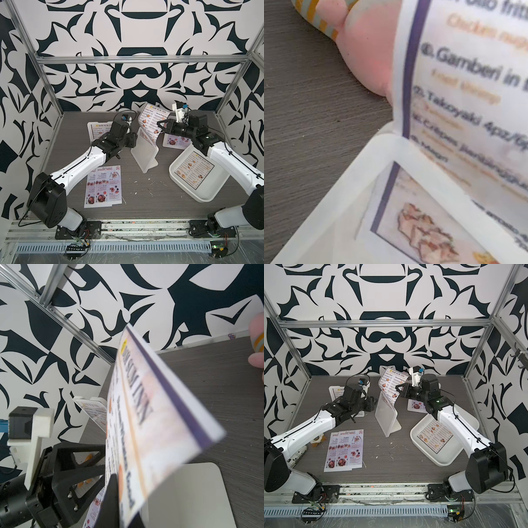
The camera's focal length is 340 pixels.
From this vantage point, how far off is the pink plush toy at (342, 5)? The camera is 344 millimetres from the pink plush toy at (342, 5).
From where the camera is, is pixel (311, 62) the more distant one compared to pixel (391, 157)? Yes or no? Yes
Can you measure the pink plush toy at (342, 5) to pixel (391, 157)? My estimate is 259 millimetres.
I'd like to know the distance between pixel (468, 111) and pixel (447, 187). Best guess: 28 millimetres.
